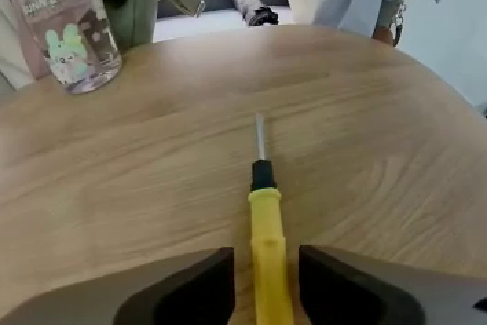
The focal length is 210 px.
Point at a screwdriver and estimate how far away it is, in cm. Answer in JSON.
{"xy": [274, 318], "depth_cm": 7.9}
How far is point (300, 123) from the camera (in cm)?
17.8
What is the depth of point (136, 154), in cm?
14.4
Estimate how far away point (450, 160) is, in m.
0.17
